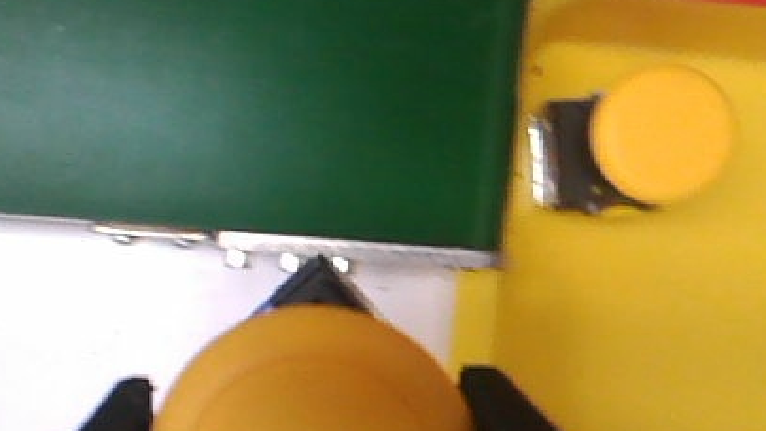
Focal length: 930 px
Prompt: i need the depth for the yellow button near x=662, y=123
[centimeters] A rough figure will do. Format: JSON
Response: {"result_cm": 24}

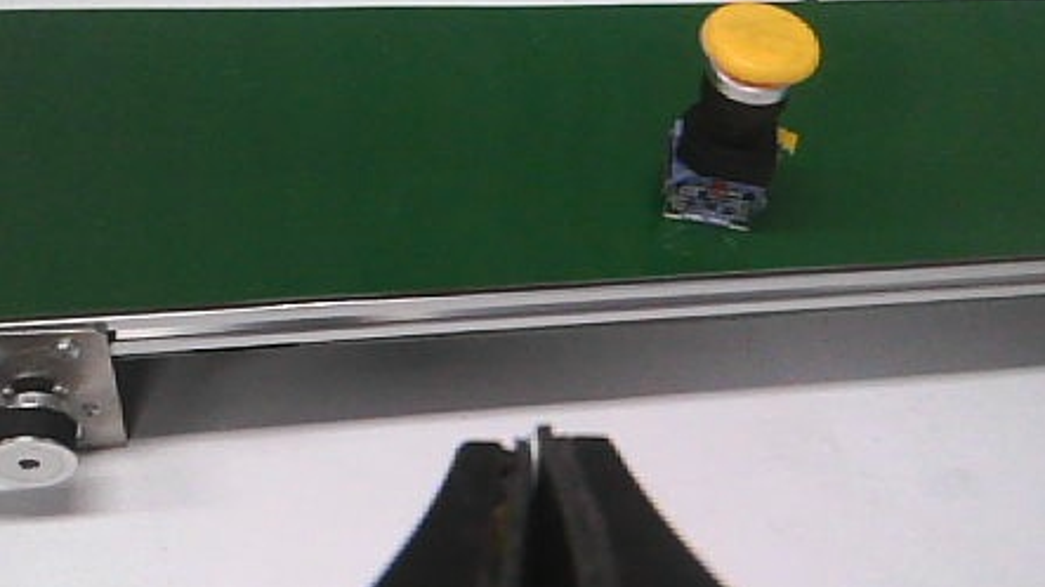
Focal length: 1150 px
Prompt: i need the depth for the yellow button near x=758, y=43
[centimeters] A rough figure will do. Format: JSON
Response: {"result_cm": 38}

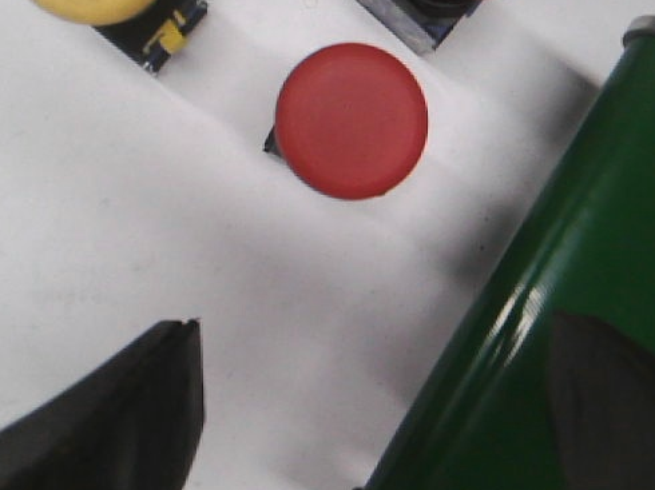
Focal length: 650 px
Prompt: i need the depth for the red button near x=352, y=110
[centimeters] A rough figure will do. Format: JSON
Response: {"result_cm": 16}

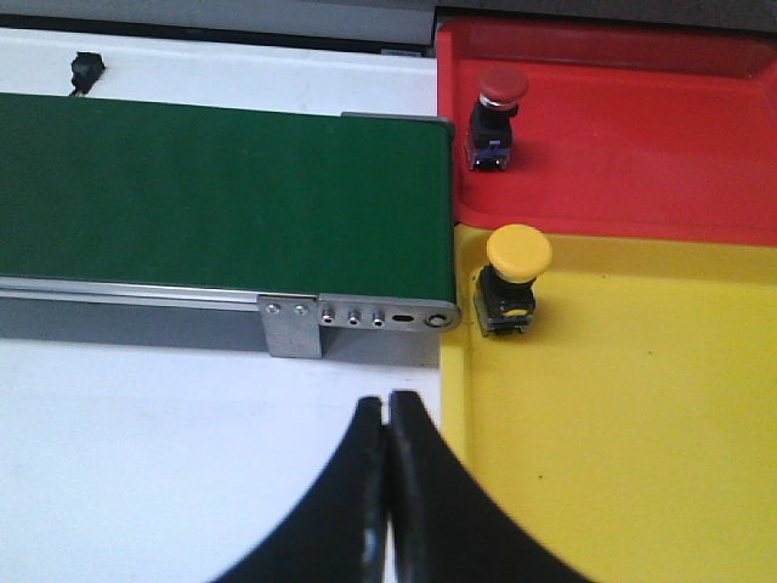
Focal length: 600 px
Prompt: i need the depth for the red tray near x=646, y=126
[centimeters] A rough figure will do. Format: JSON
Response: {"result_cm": 52}

